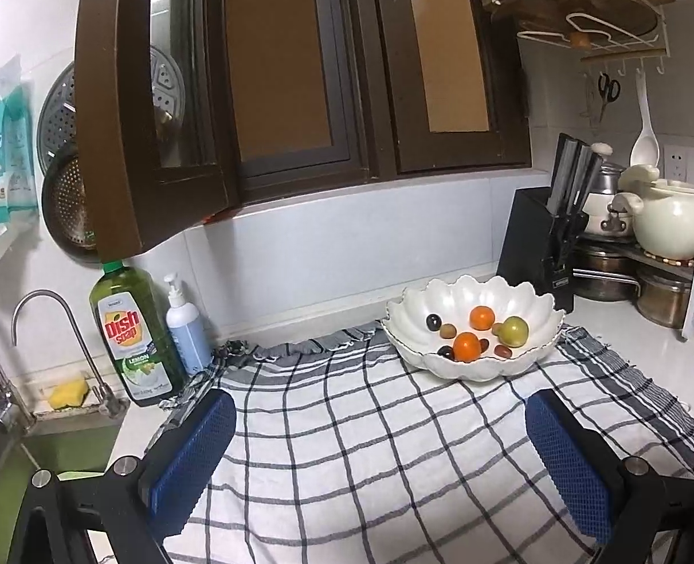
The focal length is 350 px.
Q: how far behind the surface at (572, 216), depth-wise, is the surface at (288, 152)? Reply in plain English.
A: 22.6 centimetres behind.
Q: Checking: how far is the surface at (446, 185) from my camera right now? Reply in plain English.
A: Maybe 64.6 centimetres.
Q: Tell me by how much the surface at (323, 101) is farther from the camera than the surface at (219, 371). Reply in plain English.
A: Estimated 12.3 centimetres.
Q: For this image, determine the depth of the surface at (163, 318). Reply in plain English.
A: The camera is 52.0 centimetres from the surface at (163, 318).
Q: Tell me the distance from the viewpoint to the surface at (334, 197). Reply in plain English.
A: It's roughly 60.5 centimetres from the lens.
Q: How far are the surface at (572, 216) and the surface at (288, 152) from each other? Reply in plain English.
A: Estimated: 56.0 centimetres.
